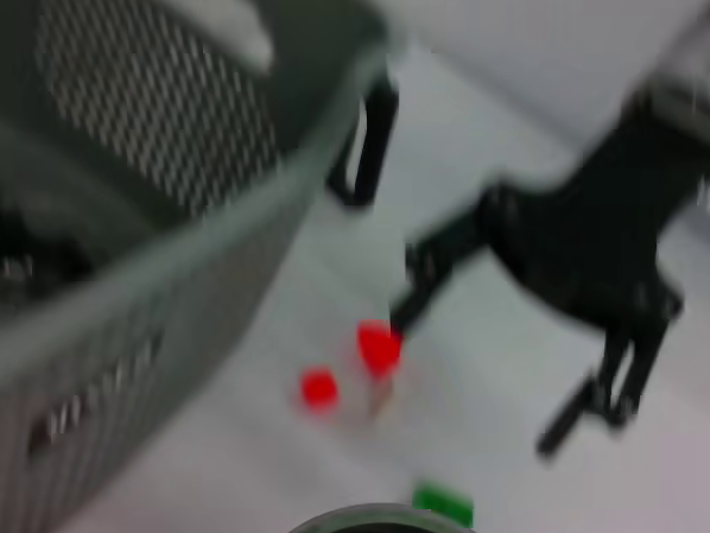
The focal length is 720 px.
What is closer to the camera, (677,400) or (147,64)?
(147,64)

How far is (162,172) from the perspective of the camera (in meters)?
0.433

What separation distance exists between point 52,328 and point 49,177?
29.3 centimetres

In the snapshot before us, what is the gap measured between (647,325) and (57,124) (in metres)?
0.353

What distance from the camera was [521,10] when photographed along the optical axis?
0.843 m

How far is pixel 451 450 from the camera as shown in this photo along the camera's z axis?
43.6 centimetres

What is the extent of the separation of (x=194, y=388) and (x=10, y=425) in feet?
0.518

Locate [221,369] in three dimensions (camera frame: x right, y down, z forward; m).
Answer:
(-0.075, 0.058, 0.406)

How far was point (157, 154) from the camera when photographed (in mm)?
429

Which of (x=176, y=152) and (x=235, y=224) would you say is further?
(x=176, y=152)

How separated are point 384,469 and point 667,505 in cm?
21.3

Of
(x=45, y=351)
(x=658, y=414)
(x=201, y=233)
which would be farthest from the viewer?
(x=658, y=414)

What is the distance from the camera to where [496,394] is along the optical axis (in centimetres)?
49.1

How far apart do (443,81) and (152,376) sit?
0.649 metres

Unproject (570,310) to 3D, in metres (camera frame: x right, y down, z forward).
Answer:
(0.095, 0.019, 0.322)

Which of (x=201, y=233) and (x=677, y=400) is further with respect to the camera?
(x=677, y=400)

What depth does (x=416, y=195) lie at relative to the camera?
2.092 ft

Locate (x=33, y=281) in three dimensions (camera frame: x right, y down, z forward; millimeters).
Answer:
(-164, 8, 371)

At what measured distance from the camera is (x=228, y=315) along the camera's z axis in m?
0.334

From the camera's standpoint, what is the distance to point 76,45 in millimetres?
418

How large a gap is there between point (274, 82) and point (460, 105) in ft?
1.573

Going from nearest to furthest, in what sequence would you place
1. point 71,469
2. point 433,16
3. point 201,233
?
point 201,233, point 71,469, point 433,16

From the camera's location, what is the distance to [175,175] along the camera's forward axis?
430 mm
